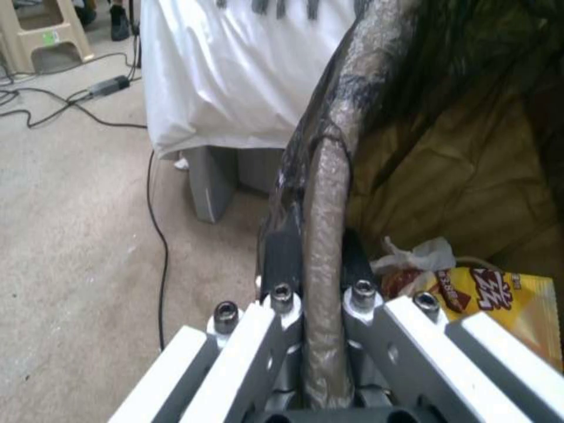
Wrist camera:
point (161, 281) distance from lens: 62.2 cm
point (264, 151) z-depth: 72.5 cm
range to point (125, 39): 175.5 cm
camera-to-point (63, 106) distance: 114.9 cm
point (79, 267) depth (from camera): 64.1 cm
